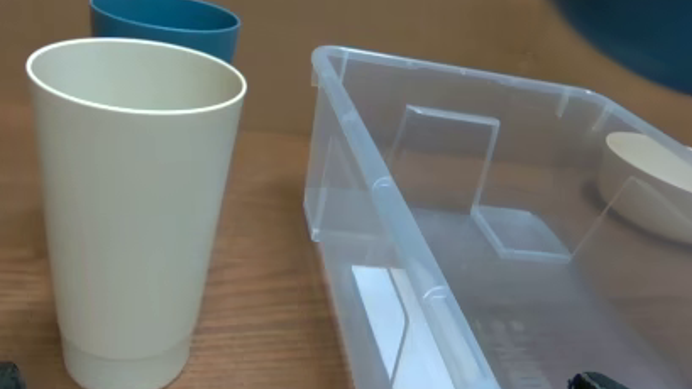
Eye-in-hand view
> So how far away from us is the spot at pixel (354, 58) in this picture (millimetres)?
452 mm.
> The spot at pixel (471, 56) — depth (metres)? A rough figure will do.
0.63 m.
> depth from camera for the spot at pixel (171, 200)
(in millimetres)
218 mm.
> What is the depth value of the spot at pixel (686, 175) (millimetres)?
428 mm.
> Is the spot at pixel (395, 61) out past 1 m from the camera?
No.
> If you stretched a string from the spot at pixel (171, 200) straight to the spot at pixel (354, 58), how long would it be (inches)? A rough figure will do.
11 in.
